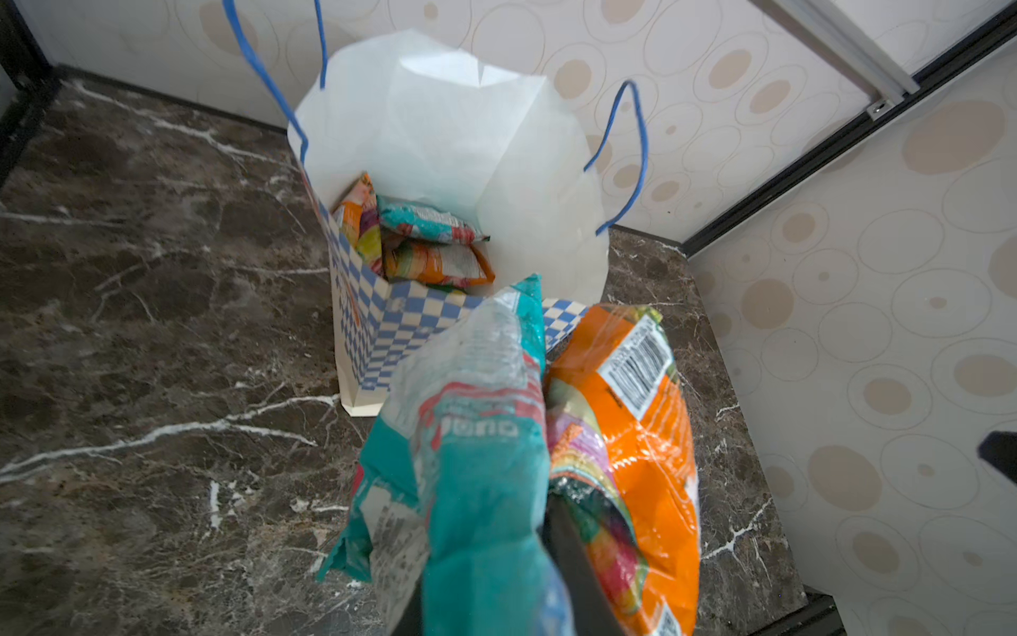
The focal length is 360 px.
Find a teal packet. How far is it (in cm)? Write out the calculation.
Position in the image: (411, 219)
Edge pixels: (380, 212), (481, 233)
Apparent size = √((481 - 380)² + (233 - 212)²) = 103 px
True size ≈ 12.6 cm
Depth = focal length × true size / apparent size = 360 × 12.6 / 103 = 44.0 cm
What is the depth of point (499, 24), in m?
0.475
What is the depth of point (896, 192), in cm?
62.4
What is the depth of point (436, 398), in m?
0.078
